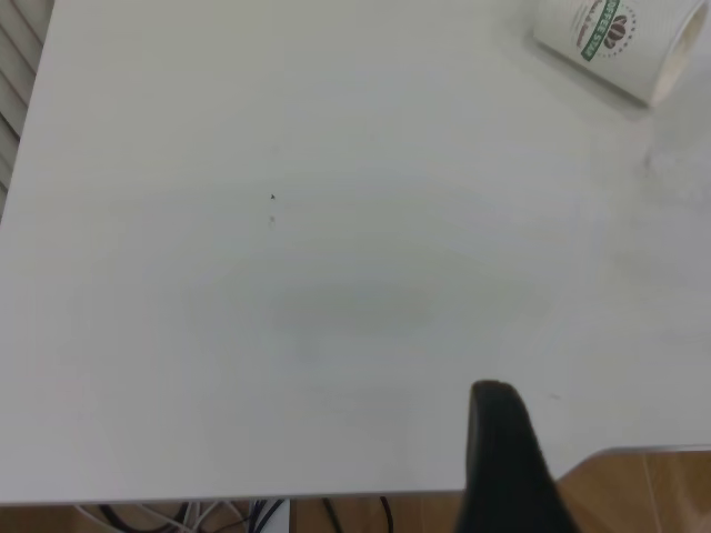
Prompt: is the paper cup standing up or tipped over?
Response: tipped over on its side

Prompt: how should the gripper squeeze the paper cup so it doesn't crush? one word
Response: gently

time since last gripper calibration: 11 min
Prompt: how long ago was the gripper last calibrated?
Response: It was last calibrated 11 min ago.

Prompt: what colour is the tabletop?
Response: The tabletop is white.

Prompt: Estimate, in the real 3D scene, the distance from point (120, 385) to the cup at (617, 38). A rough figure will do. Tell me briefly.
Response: Looks like 18 inches.

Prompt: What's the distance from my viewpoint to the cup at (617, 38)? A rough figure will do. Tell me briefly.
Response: Roughly 21 inches from the viewpoint.

